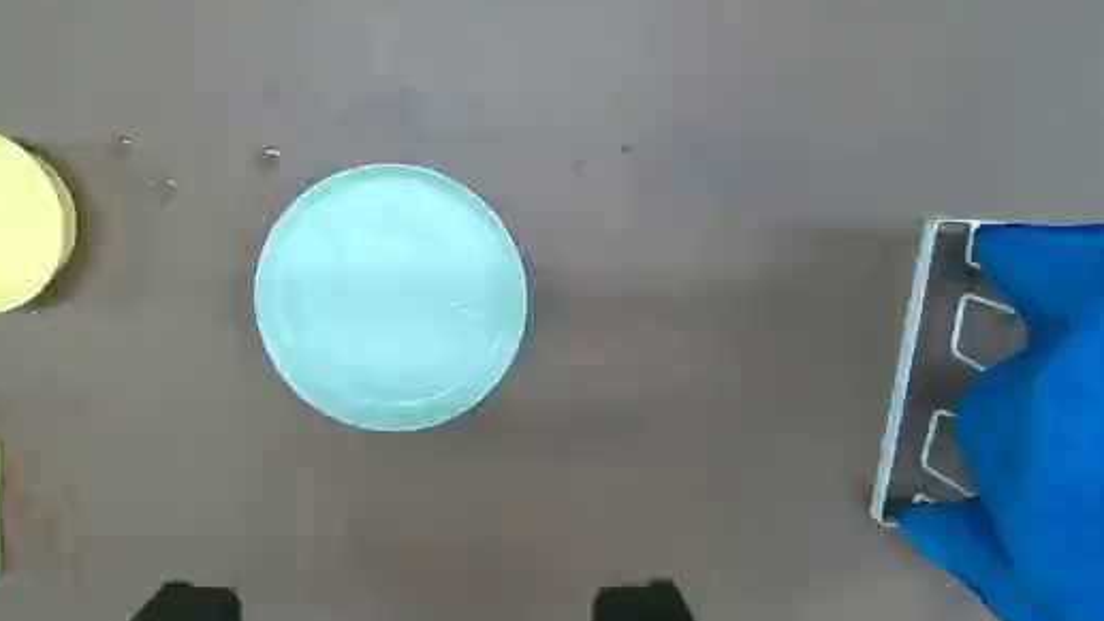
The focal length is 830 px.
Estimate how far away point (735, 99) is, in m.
0.55
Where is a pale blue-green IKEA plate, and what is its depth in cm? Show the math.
Location: (389, 278)
Edge pixels: (255, 297), (526, 297)
Size in pixels = 526 - 255 = 271 px
Real size ~ 18.5 cm
Depth = focal length * real size / size in pixels = 830 * 18.5 / 271 = 56.7 cm
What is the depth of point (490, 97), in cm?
55.0
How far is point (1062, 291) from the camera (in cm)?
45.0
